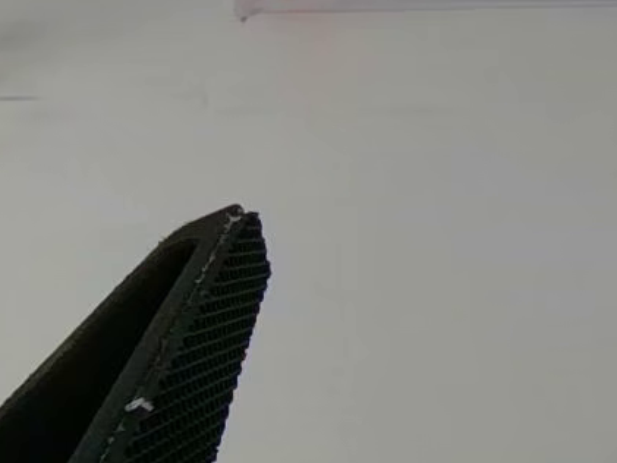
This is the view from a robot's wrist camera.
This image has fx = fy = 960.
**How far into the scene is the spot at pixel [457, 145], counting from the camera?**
About 41.2cm.

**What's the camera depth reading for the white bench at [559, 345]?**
30.3cm.

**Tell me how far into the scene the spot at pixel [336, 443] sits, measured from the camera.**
The camera is 28.8cm from the spot at pixel [336, 443].

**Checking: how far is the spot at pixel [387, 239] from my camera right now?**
36.6cm or so.

